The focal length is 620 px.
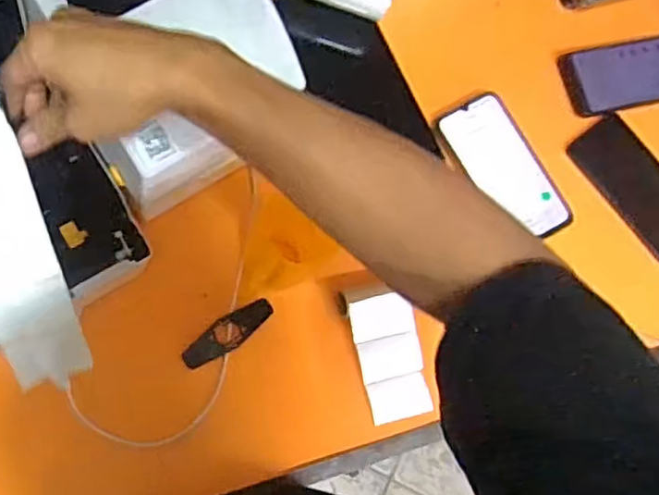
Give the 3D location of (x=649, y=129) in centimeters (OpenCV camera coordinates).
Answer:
(44.8, -16.0, 109.6)

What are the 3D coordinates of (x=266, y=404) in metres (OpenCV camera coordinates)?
(-0.066, 0.163, 0.627)

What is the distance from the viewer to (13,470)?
21.42 inches

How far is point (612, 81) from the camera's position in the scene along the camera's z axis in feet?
2.852

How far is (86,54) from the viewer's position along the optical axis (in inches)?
13.92

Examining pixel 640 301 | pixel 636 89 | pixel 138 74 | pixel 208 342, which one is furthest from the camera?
pixel 636 89

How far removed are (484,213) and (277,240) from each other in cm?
31.1

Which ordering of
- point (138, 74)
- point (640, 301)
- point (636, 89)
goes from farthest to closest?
point (636, 89) > point (640, 301) > point (138, 74)

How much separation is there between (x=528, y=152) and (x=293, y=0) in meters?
0.307

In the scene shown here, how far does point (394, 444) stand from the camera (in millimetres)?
620

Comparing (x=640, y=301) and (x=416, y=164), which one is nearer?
(x=416, y=164)

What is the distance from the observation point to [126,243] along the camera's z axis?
0.539 metres

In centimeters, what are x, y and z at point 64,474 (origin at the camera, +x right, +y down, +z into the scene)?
(-26.8, 23.0, 56.8)

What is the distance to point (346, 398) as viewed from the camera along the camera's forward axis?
633 mm

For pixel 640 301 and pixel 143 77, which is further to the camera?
pixel 640 301

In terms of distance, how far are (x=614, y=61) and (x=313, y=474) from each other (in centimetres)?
60.2

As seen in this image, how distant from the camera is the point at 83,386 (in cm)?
57.0

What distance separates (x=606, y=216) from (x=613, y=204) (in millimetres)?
16

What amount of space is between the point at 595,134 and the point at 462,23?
19.2 cm

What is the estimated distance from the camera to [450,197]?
37.2cm

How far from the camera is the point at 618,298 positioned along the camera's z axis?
785 mm

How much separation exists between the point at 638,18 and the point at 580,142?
17.4 cm

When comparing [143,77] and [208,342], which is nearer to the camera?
[143,77]
